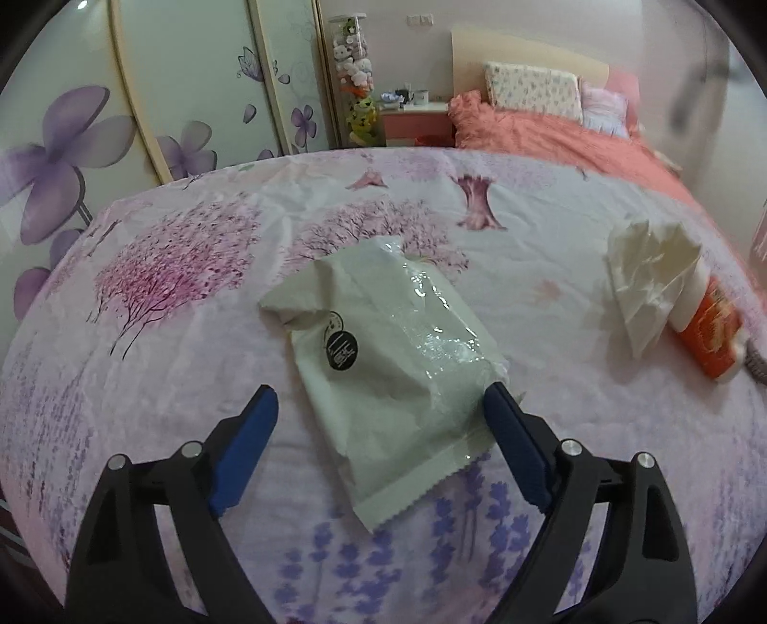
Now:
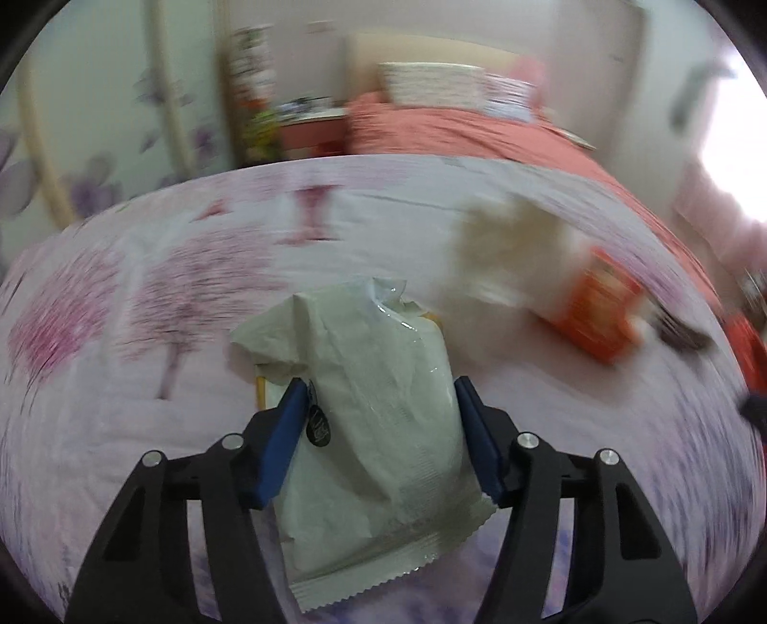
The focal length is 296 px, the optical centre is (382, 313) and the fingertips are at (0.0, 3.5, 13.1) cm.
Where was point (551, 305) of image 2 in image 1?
[683, 319]
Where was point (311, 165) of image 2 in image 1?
[451, 154]
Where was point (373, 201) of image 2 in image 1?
[528, 199]
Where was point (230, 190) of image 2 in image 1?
[379, 165]
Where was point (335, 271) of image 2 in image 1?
[509, 257]
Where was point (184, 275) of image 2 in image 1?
[352, 237]
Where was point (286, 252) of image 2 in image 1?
[460, 233]
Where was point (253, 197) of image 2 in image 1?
[407, 175]
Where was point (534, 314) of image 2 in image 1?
[664, 325]
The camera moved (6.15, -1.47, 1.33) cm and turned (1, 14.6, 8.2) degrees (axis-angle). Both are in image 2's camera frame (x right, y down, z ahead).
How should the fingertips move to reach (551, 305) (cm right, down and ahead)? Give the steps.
Match in image 1: (683, 319)
Lens distortion: too large to triangulate
Depth ≈ 13.8 cm
Right of the camera ≈ 8.9 cm
Down from the camera ≈ -0.4 cm
From the fingertips = (right, down, depth) − fingertips = (8.9, -0.4, 13.8) − (0.0, 3.5, 13.1) = (8.9, -3.9, 0.7) cm
Between the fingers? no
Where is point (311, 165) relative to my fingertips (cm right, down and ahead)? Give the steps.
Match in image 1: (451, 154)
Lens distortion: too large to triangulate
Depth ≈ 29.3 cm
Right of the camera ≈ -8.0 cm
Down from the camera ≈ -16.5 cm
From the fingertips = (right, down, depth) − fingertips = (-8.0, -16.5, 29.3) − (0.0, 3.5, 13.1) = (-8.0, -20.0, 16.2) cm
Between the fingers? no
